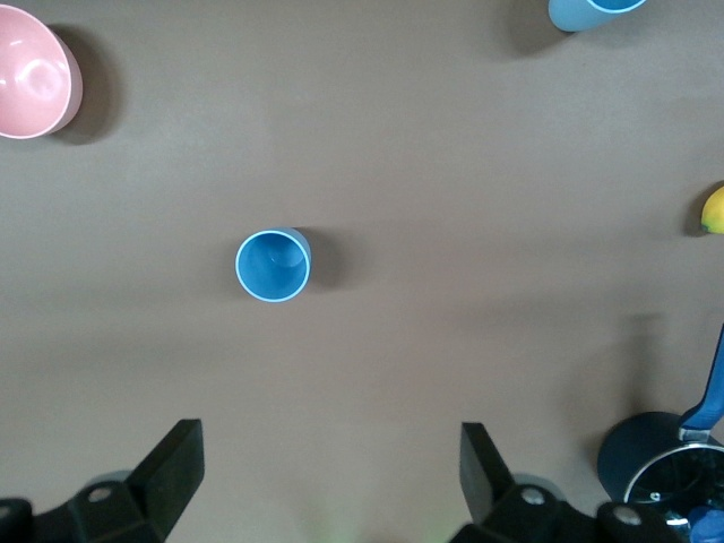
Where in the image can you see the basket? The camera can't see the basket from here.
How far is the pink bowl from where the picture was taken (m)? 0.519 m.
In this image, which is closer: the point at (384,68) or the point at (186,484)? The point at (186,484).
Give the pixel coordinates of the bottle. I can't find the bottle in this picture.
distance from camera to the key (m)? There isn't a key in this view.
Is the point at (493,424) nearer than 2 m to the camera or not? Yes.
